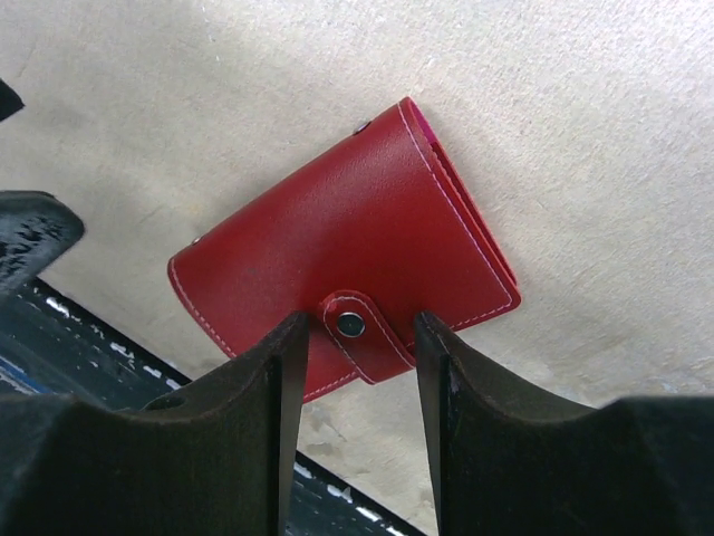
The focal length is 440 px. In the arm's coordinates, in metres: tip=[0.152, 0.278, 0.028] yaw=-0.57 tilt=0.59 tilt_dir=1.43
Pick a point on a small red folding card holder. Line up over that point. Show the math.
Small red folding card holder: at (373, 237)
Where the gripper would land: (361, 320)
Gap right in the picture ≈ 0.005 m
Gap up in the picture ≈ 0.031 m
Picture right, in the arm's axes = (cos(yaw), sin(yaw)) = (cos(-0.57), sin(-0.57)) = (0.842, -0.540)
Picture up, in the arm's axes = (-sin(yaw), cos(yaw)) = (0.540, 0.842)
Move = gap right * picture right + gap up * picture up = 0.005 * (0.842, -0.540) + 0.031 * (0.540, 0.842) = (0.021, 0.023) m
New position = tip + move = (0.152, 0.278) + (0.021, 0.023) = (0.173, 0.301) m
Length of the move = sqrt(0.021^2 + 0.023^2) = 0.031 m
Lined up already (within 0.02 m)? 0.031 >= 0.02, so no
